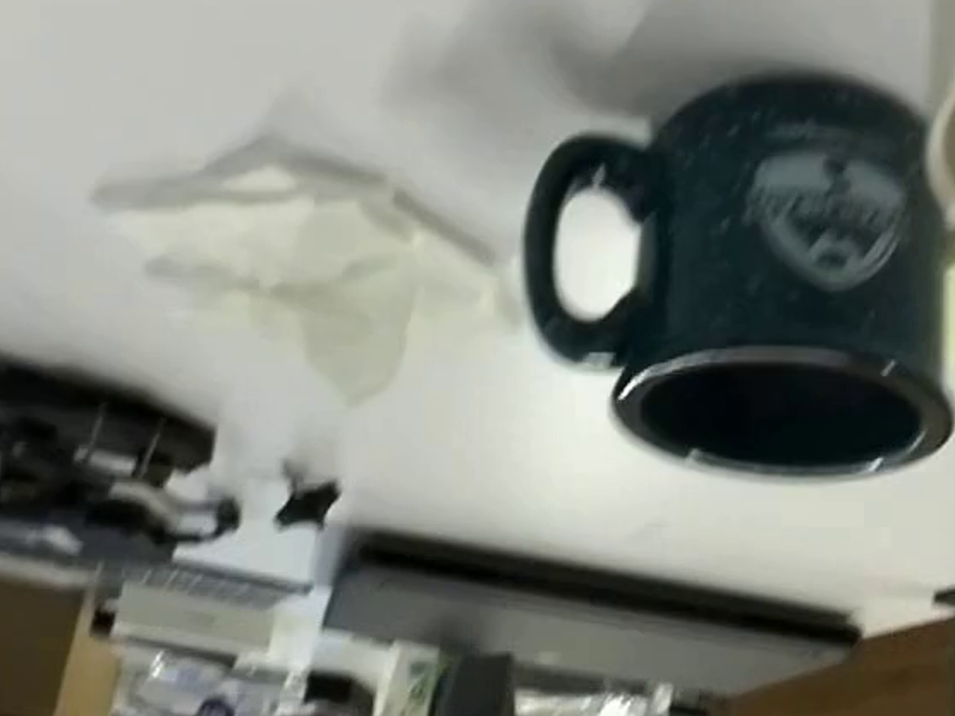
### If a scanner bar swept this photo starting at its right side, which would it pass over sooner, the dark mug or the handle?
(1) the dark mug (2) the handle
1

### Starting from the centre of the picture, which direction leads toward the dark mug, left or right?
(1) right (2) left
1

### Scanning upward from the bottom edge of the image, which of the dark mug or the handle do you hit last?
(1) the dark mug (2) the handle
2

